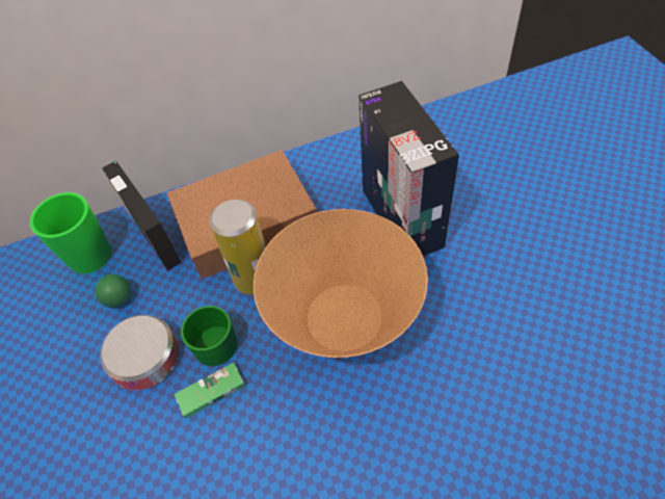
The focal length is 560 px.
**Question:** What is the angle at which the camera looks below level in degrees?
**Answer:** 55 deg

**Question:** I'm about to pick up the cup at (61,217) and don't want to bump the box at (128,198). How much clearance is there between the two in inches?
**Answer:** 1.5 inches

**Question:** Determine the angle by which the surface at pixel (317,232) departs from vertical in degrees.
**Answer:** 27 deg

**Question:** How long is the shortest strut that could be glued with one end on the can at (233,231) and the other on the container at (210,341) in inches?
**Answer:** 1.8 inches

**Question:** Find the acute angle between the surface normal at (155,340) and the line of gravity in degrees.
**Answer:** 0 deg

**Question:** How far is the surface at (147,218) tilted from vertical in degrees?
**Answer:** 90 deg

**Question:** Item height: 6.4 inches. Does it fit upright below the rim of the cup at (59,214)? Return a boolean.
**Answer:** false

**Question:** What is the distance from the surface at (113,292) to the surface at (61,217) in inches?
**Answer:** 5.5 inches

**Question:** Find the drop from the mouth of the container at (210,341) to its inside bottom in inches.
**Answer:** 1.8 inches

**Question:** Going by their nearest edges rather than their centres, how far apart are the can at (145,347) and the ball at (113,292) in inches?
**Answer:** 1.3 inches

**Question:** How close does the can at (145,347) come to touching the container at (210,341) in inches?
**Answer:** 0.6 inches

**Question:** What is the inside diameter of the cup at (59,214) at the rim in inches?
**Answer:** 2.5 inches

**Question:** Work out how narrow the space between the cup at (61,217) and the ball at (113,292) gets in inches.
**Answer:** 1.5 inches

